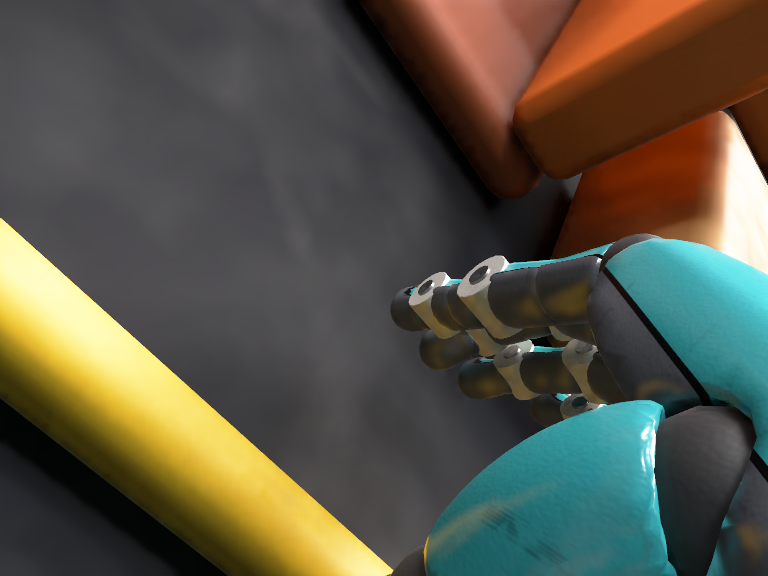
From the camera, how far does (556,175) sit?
206 mm

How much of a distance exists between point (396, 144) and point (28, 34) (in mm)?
101

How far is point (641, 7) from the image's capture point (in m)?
0.198

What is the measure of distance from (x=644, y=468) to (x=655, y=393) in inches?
0.48

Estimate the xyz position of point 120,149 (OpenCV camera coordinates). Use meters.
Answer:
(-0.051, -0.027, 0.128)

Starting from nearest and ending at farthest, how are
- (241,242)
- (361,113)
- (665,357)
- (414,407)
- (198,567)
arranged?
(665,357)
(198,567)
(241,242)
(414,407)
(361,113)

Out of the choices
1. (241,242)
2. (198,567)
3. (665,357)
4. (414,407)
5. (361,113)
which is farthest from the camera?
(361,113)

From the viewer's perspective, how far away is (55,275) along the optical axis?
9.6 centimetres

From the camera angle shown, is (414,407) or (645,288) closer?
(645,288)

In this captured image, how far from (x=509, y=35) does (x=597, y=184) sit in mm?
63

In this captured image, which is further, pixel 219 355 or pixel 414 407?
pixel 414 407

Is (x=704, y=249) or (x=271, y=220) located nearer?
(x=704, y=249)

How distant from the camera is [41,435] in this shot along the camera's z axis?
0.337ft

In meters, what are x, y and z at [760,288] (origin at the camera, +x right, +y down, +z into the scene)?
(0.038, 0.000, 0.067)

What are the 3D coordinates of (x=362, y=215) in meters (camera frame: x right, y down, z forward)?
(-0.006, -0.019, 0.174)

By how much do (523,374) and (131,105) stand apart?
9.6 centimetres

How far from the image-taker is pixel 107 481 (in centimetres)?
10.2

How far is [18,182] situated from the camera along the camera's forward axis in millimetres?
112

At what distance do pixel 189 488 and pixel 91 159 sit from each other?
64mm

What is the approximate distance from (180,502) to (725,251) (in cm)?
14.9

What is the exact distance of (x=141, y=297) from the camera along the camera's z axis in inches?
4.79

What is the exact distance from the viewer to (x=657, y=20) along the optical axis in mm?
176

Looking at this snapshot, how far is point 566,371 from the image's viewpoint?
124 millimetres
